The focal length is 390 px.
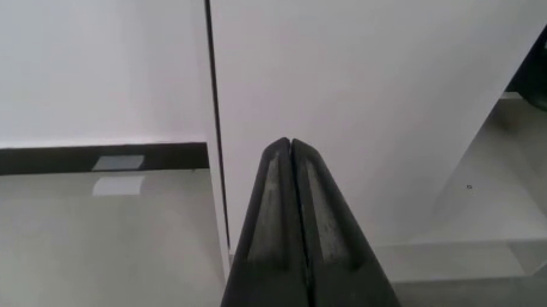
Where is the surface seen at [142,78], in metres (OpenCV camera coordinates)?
(-0.183, -0.105, 0.544)

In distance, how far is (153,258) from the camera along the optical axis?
610 millimetres

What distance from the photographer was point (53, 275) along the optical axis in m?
0.580

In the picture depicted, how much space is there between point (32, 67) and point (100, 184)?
23.7 cm

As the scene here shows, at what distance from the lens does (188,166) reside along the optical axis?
0.725m

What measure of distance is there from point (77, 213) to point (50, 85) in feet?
0.744

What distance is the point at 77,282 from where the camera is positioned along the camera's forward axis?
0.572 metres

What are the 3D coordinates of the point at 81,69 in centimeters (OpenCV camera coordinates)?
(-26.1, -11.4, 52.6)

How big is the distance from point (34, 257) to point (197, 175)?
29.4cm

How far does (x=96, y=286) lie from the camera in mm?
571

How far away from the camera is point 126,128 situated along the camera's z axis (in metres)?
0.630

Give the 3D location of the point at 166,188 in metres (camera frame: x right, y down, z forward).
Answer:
(-0.190, 0.062, 0.687)

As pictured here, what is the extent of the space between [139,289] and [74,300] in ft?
0.304

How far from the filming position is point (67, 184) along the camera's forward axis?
2.216ft

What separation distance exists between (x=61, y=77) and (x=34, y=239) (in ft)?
0.924

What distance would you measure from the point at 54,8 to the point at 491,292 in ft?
2.443

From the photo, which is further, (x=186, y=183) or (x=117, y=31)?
(x=186, y=183)

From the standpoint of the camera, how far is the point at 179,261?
1.998 ft

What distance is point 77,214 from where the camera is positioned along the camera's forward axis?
648mm
